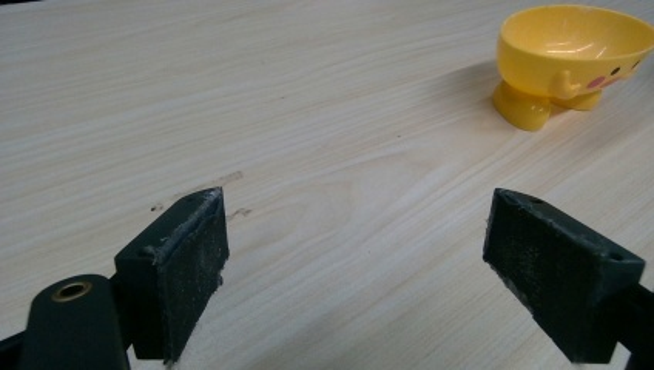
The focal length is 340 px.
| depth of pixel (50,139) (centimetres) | 20.6 |
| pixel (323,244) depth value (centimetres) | 17.2 |
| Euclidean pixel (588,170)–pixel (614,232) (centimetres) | 4.9 |
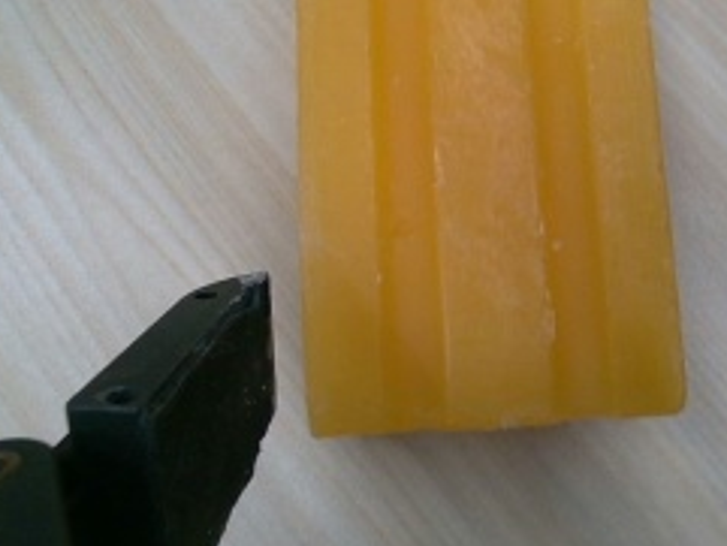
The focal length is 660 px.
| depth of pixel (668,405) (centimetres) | 11.6 |
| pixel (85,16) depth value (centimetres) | 16.4 |
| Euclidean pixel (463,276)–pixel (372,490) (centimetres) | 5.8 |
